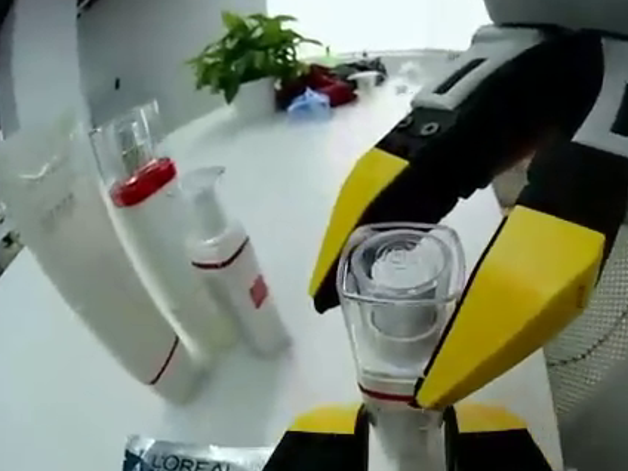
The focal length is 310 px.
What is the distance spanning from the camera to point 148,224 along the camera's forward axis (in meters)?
0.16

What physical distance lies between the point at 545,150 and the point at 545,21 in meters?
0.07

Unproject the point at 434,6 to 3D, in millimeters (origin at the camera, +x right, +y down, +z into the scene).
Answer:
(657, -1554, 1568)

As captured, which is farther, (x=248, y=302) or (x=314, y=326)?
(x=314, y=326)

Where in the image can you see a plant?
(252, 51)

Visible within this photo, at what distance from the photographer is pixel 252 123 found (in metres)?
0.90

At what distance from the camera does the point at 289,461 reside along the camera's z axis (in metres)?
0.07

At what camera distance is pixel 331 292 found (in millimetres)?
88

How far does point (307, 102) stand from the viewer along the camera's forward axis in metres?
0.74

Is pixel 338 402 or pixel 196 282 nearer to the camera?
pixel 338 402

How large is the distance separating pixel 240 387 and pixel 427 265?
16.3 centimetres

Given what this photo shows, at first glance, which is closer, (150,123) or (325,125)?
(150,123)

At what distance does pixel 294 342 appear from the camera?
0.20 m

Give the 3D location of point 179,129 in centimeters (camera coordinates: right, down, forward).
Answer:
(-61.2, -46.4, 124.3)

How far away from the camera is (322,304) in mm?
90

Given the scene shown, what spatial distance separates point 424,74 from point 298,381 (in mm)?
1638

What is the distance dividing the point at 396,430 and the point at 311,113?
29.73 inches

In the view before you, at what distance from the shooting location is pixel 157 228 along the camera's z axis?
0.16 metres
